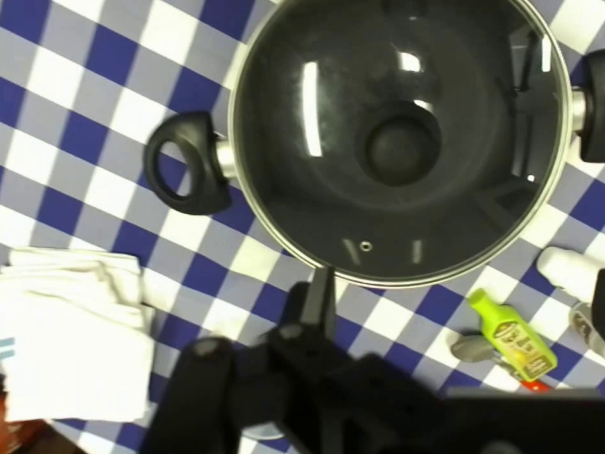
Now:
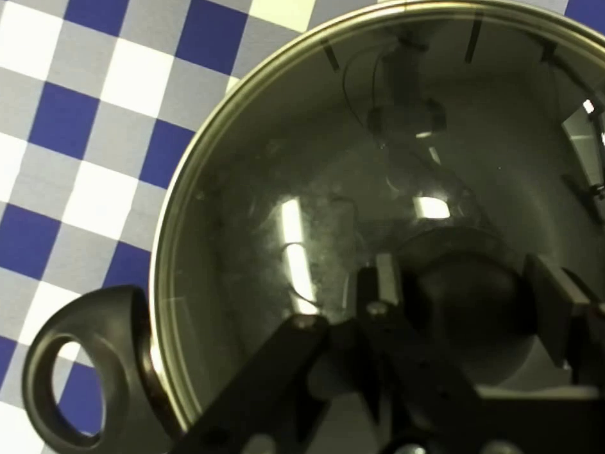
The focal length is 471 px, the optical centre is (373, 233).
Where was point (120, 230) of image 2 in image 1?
[184, 58]
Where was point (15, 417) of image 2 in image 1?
[110, 179]
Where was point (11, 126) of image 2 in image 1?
out of view
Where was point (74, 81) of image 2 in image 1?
out of view
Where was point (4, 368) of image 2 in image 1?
[101, 145]
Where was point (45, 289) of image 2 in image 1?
[128, 94]
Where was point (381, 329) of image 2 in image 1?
on the gripper
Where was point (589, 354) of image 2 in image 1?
on the gripper
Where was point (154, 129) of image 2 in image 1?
out of view
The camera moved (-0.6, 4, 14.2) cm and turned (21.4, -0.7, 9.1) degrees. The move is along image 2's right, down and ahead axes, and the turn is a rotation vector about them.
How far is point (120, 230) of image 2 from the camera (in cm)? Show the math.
Same point in image 1: (184, 58)
Lens distortion: small
Corrected for the turn = (184, 58) rotated by (-21.4, 0.7, -9.1) degrees = (190, 270)
Shift in x = 190 − 120 = 70 px
Pixels from centre = 190 − 373 = -183 px
Depth = (focal length × move right − pixels from centre × move ahead) ÷ shift = (471 × (-0.6) − (-183) × 14.2) ÷ 70 = (-282.6 − (-2598.6)) ÷ 70 = 2316 ÷ 70 = 33.1 cm
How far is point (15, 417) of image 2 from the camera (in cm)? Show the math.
Same point in image 1: (110, 179)
Lens distortion: small
Corrected for the turn = (110, 179) rotated by (-21.4, 0.7, -9.1) degrees = (115, 401)
Shift in x = 115 − 15 = 100 px
Pixels from centre = 115 − 373 = -258 px
Depth = (focal length × move right − pixels from centre × move ahead) ÷ shift = (471 × (-0.6) − (-258) × 14.2) ÷ 100 = (-282.6 − (-3663.6)) ÷ 100 = 3381 ÷ 100 = 33.8 cm
